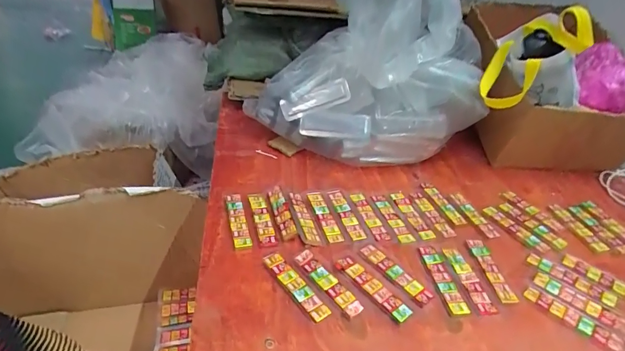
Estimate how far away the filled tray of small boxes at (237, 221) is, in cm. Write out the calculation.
Opposite edges: (230, 194), (244, 248)
True span ~ 8.7 cm
Span in pixels = sqrt((244 - 230)**2 + (248 - 194)**2) = 56 px
Focal length ~ 380 px
Depth = focal length * true span / span in pixels = 380 * 8.7 / 56 = 59.0 cm
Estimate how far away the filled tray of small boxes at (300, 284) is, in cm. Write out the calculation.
Opposite edges: (269, 254), (324, 319)
True span ~ 11.3 cm
Span in pixels = sqrt((324 - 269)**2 + (319 - 254)**2) = 85 px
Depth = focal length * true span / span in pixels = 380 * 11.3 / 85 = 50.5 cm
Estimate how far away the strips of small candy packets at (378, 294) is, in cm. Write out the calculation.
Opposite edges: (339, 258), (407, 318)
True span ~ 12.3 cm
Span in pixels = sqrt((407 - 339)**2 + (318 - 258)**2) = 91 px
Depth = focal length * true span / span in pixels = 380 * 12.3 / 91 = 51.4 cm
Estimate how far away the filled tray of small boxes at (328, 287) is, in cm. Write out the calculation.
Opposite edges: (299, 253), (358, 313)
True span ~ 11.5 cm
Span in pixels = sqrt((358 - 299)**2 + (313 - 253)**2) = 84 px
Depth = focal length * true span / span in pixels = 380 * 11.5 / 84 = 52.0 cm
